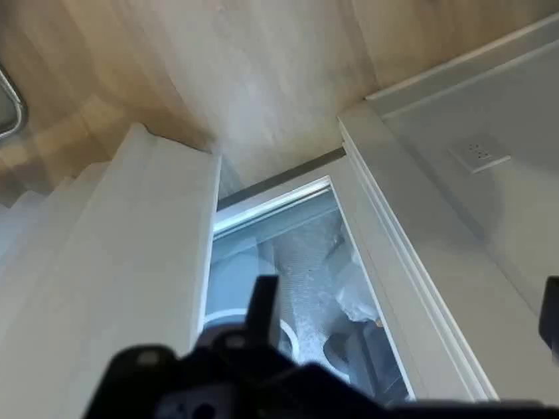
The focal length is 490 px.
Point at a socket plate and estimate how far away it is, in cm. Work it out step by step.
Pixel: (479, 154)
Opposite edges: (458, 160), (499, 144)
Apparent span = sqrt((499 - 458)^2 + (160 - 144)^2) = 44 px
True span: about 7.5 cm
Depth = focal length * true span / apparent span = 490 * 7.5 / 44 = 83.5 cm
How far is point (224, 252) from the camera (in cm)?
133.8
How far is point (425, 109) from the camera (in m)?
1.068
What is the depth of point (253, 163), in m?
1.276
